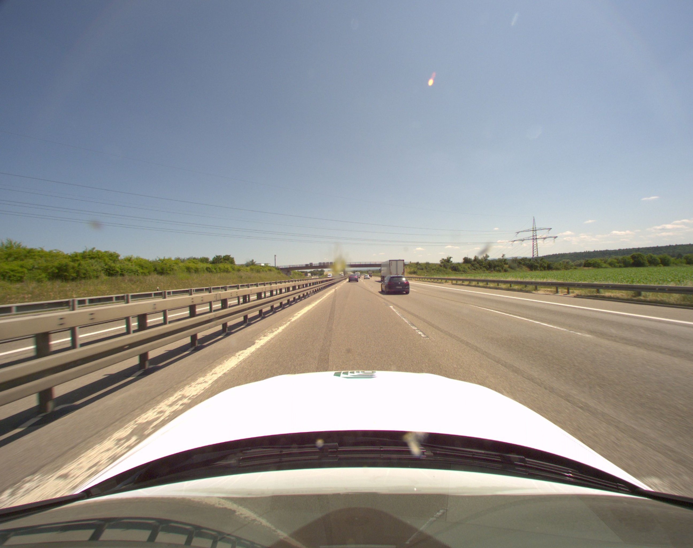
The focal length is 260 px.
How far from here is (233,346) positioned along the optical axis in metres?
5.66

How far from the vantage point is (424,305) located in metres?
12.1

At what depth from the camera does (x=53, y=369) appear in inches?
106

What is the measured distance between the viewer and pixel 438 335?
628 centimetres

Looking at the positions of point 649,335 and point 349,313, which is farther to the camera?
point 349,313

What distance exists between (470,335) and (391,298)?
9.68 m

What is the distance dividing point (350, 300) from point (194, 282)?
1671 inches

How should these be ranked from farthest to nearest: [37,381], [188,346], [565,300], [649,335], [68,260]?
1. [68,260]
2. [565,300]
3. [649,335]
4. [188,346]
5. [37,381]

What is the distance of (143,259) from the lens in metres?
41.1

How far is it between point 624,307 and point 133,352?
602 inches

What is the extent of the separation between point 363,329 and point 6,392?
19.3 feet

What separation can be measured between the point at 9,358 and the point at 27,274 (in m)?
30.7

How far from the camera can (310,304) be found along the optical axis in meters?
13.4

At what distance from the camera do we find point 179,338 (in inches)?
178

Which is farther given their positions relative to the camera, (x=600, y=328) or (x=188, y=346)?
(x=600, y=328)

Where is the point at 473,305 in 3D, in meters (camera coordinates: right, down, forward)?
(5.45, 1.47, 11.52)

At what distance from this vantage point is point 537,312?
374 inches

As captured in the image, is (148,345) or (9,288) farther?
(9,288)

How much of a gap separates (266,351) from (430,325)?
15.0ft

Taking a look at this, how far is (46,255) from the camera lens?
28.1 m

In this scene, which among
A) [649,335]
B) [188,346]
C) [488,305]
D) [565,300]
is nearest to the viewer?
[188,346]

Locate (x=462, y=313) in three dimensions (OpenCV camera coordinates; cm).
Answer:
(407, 147, 945)

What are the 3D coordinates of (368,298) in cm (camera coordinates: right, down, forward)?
(109, 159, 1626)
